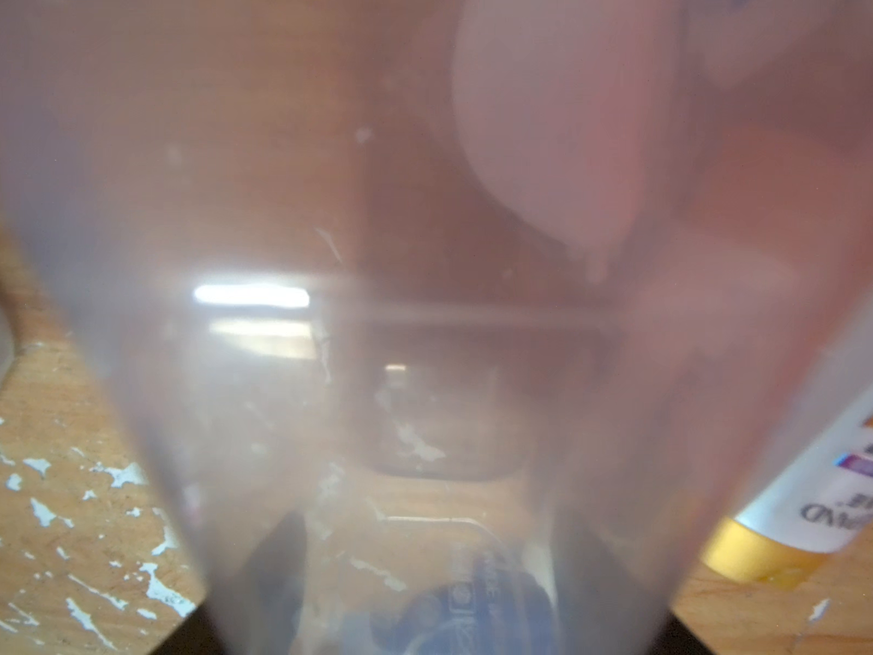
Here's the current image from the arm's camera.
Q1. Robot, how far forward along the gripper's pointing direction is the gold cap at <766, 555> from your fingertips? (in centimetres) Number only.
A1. 1.8

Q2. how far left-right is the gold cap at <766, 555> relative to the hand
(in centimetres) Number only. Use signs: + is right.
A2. +11.6

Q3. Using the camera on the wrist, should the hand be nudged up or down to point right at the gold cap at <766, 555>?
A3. down

